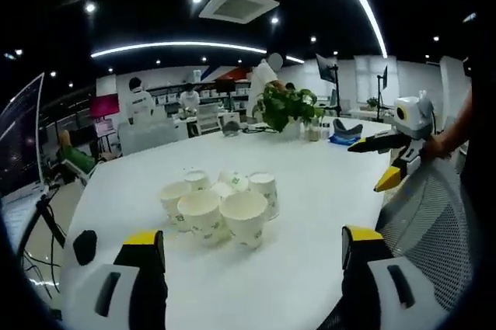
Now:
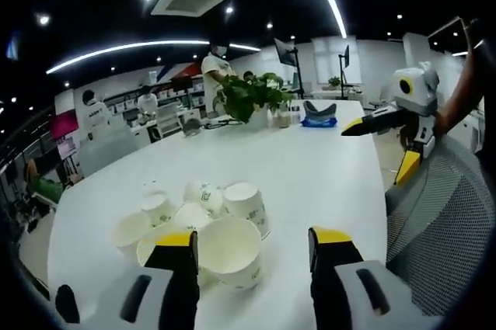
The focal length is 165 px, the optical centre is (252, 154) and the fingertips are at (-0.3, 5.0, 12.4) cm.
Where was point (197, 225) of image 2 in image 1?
[224, 196]
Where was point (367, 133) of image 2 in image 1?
[369, 150]
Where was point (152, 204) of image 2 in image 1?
[193, 178]
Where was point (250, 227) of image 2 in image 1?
[261, 198]
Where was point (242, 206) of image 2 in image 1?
[259, 187]
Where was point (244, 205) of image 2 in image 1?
[261, 187]
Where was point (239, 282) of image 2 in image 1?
[245, 238]
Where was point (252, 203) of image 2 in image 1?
[267, 187]
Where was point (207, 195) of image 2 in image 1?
[237, 180]
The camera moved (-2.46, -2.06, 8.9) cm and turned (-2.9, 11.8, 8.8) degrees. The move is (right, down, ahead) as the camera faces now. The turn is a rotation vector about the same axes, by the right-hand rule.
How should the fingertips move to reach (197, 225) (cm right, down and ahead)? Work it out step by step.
In image 1: (224, 196)
Lens distortion: too large to triangulate
Estimated depth: about 20.2 cm
Right of the camera: about -7.5 cm
Down from the camera: about 9.8 cm
Offset = (right, down, depth) - fingertips = (-7.5, 9.8, 20.2) - (-0.3, 5.0, 12.4) = (-7.2, 4.8, 7.8) cm
Would closing now pinch that exact spot? no
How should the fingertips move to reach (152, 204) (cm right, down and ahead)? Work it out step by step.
In image 1: (193, 178)
Lens distortion: too large to triangulate
Estimated depth: about 21.4 cm
Right of the camera: about -15.5 cm
Down from the camera: about 7.9 cm
Offset = (right, down, depth) - fingertips = (-15.5, 7.9, 21.4) - (-0.3, 5.0, 12.4) = (-15.2, 2.9, 9.0) cm
Would closing now pinch that exact spot? no
